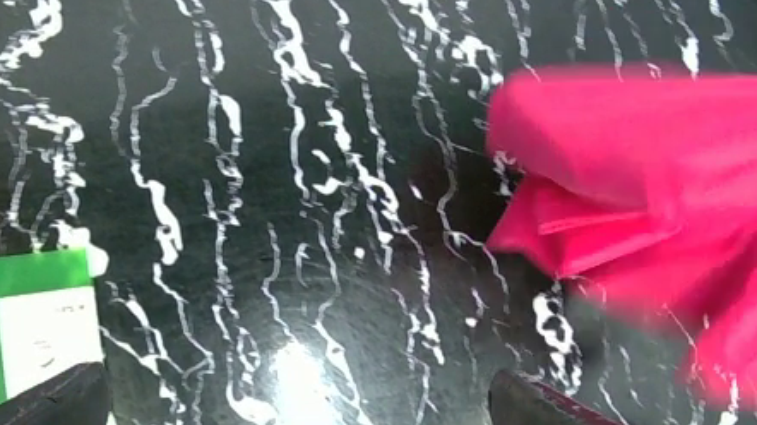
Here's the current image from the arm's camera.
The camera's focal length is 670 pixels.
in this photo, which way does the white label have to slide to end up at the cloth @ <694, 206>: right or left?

right

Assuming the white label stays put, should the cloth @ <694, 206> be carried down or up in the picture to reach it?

down

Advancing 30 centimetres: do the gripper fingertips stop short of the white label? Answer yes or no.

no

